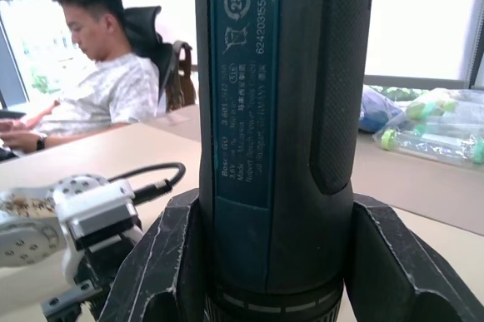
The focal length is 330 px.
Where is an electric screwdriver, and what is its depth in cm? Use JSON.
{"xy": [281, 63], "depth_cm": 5.9}
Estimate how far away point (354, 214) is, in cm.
8.0
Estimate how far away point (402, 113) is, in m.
0.588
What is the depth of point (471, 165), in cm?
46.7
